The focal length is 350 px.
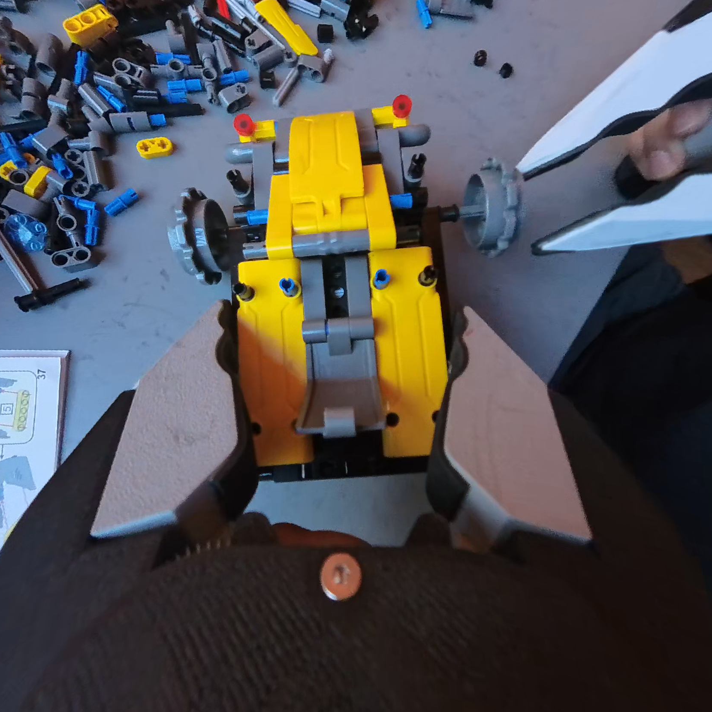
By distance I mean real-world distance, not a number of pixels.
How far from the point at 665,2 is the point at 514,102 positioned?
0.589 ft

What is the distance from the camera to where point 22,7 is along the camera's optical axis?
0.148 m

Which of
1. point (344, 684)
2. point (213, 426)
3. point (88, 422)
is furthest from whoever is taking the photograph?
point (88, 422)

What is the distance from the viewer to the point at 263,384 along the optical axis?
119 millimetres

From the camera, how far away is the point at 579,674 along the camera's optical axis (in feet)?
0.147

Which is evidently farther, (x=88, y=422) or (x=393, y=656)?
(x=88, y=422)

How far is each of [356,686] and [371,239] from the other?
0.320 ft

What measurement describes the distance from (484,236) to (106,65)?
0.194m

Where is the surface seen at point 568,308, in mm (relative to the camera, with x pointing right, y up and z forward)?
(128, 30, 211)

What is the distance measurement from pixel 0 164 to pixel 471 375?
0.689 ft

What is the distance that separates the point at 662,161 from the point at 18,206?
0.988 ft

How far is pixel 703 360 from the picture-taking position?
0.222 m

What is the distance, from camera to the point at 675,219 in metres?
0.126

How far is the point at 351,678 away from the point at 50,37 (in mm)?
252

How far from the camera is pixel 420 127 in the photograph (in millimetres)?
131

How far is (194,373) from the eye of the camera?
92 millimetres

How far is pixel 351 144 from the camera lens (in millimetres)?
116

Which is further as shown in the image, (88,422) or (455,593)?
(88,422)

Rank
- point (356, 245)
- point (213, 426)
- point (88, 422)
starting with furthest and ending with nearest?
1. point (88, 422)
2. point (356, 245)
3. point (213, 426)

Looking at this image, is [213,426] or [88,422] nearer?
[213,426]

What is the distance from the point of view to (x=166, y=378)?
3.54 inches

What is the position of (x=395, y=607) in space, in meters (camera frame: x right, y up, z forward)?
(0.005, -0.034, 0.049)

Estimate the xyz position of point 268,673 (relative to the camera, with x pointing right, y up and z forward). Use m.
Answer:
(-0.011, -0.037, 0.044)
